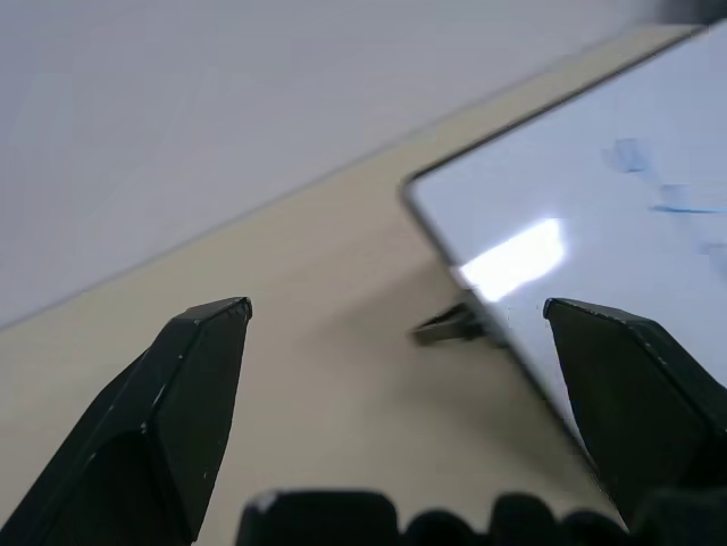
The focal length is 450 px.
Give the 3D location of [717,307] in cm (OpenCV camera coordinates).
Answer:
(17.6, 1.6, 22.0)

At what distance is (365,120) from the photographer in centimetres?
52.0

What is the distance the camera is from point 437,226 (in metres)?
0.233

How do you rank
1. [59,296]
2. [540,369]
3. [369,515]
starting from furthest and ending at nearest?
[59,296]
[540,369]
[369,515]

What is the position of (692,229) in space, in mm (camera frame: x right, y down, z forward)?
(174, -25, 233)

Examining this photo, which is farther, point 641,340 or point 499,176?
point 499,176

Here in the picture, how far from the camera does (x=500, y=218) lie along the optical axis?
23.5 cm

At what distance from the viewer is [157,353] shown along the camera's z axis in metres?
0.068

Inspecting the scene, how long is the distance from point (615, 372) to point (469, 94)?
540 millimetres

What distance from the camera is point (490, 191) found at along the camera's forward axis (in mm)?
240

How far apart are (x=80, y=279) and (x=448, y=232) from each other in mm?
447

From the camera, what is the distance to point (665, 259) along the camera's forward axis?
228 millimetres

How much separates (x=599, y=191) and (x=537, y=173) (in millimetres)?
34

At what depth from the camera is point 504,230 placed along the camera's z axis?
0.763ft

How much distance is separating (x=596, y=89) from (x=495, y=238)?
0.120 m

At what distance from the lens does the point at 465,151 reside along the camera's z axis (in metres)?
0.250

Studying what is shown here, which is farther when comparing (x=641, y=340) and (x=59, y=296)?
(x=59, y=296)

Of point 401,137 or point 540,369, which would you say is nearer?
point 540,369

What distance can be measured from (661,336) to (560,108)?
0.737ft

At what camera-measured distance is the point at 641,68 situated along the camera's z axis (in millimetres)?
269

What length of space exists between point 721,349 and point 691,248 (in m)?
0.053

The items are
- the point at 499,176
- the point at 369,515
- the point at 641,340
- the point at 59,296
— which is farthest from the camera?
the point at 59,296

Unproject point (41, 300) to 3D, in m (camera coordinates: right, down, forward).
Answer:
(-0.359, 0.028, 0.494)
